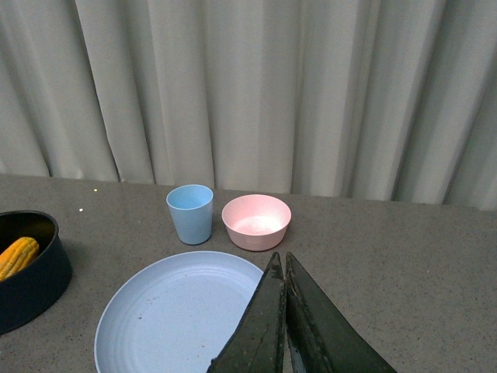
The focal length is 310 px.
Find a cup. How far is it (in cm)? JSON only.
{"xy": [190, 214], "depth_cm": 48.7}
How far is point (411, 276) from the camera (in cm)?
47.0
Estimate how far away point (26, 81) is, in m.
0.646
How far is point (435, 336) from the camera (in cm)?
38.3
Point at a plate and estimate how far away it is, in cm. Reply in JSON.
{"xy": [175, 311], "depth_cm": 41.3}
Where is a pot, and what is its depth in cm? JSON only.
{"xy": [27, 272], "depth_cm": 38.0}
